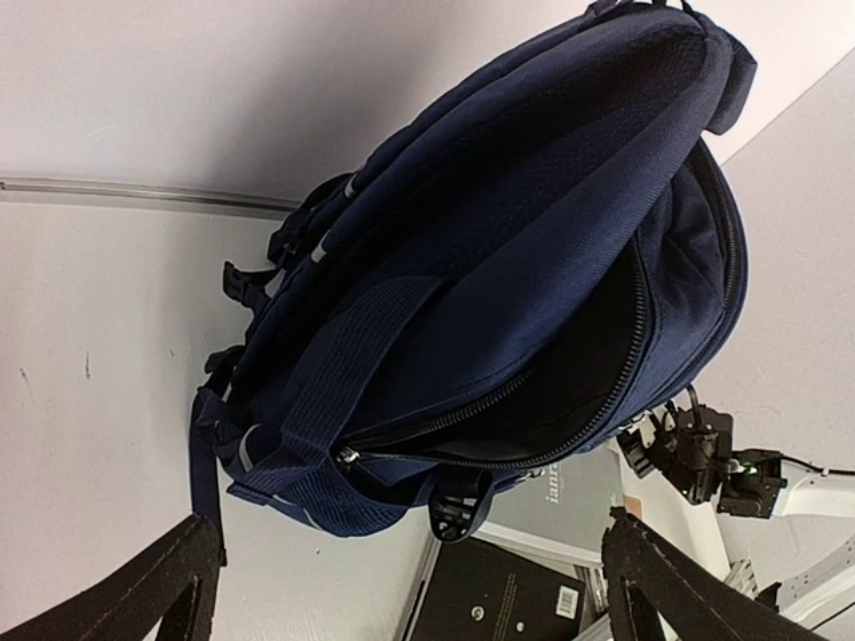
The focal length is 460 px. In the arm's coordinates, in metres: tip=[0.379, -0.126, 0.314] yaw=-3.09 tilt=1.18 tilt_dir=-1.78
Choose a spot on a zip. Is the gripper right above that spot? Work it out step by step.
Zip: at (354, 450)
Going straight down, the gripper lands at: (218, 576)
Gap right in the picture ≈ 0.021 m
Gap up in the picture ≈ 0.055 m
Picture right, in the arm's axes = (cos(yaw), sin(yaw)) = (cos(-3.09), sin(-3.09)) = (-0.999, -0.052)
Picture up, in the arm's axes = (-sin(yaw), cos(yaw)) = (0.052, -0.999)
Move = gap right × picture right + gap up × picture up = 0.021 × (-0.999, -0.052) + 0.055 × (0.052, -0.999) = (-0.018, -0.056) m
Target = tip + move = (0.379, -0.126) + (-0.018, -0.056) = (0.361, -0.182) m
Distance to move = √((-0.018)² + (-0.056)²) = 0.059 m
Lined up (within 0.02 m)? 0.059 ≥ 0.02, so no
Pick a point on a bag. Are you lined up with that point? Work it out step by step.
Bag: at (524, 274)
Going straight down, the gripper lands at: (218, 576)
Gap right in the picture ≈ 0.027 m
Gap up in the picture ≈ 0.079 m
Picture right, in the arm's axes = (cos(yaw), sin(yaw)) = (cos(-3.09), sin(-3.09)) = (-0.999, -0.052)
Picture up, in the arm's axes = (-sin(yaw), cos(yaw)) = (0.052, -0.999)
Move = gap right × picture right + gap up × picture up = 0.027 × (-0.999, -0.052) + 0.079 × (0.052, -0.999) = (-0.023, -0.080) m
Target = tip + move = (0.379, -0.126) + (-0.023, -0.080) = (0.356, -0.206) m
Distance to move = √((-0.023)² + (-0.080)²) = 0.083 m
Lined up (within 0.02 m)? 0.083 ≥ 0.02, so no
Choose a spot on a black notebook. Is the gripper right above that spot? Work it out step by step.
Black notebook: at (485, 593)
Going straight down, the gripper lands at: (218, 576)
Gap right in the picture ≈ 0.255 m
Gap up in the picture ≈ 0.002 m
Picture right, in the arm's axes = (cos(yaw), sin(yaw)) = (cos(-3.09), sin(-3.09)) = (-0.999, -0.052)
Picture up, in the arm's axes = (-sin(yaw), cos(yaw)) = (0.052, -0.999)
Move = gap right × picture right + gap up × picture up = 0.255 × (-0.999, -0.052) + 0.002 × (0.052, -0.999) = (-0.255, -0.015) m
Target = tip + move = (0.379, -0.126) + (-0.255, -0.015) = (0.124, -0.141) m
Distance to move = √((-0.255)² + (-0.015)²) = 0.255 m
Lined up (within 0.02 m)? 0.255 ≥ 0.02, so no
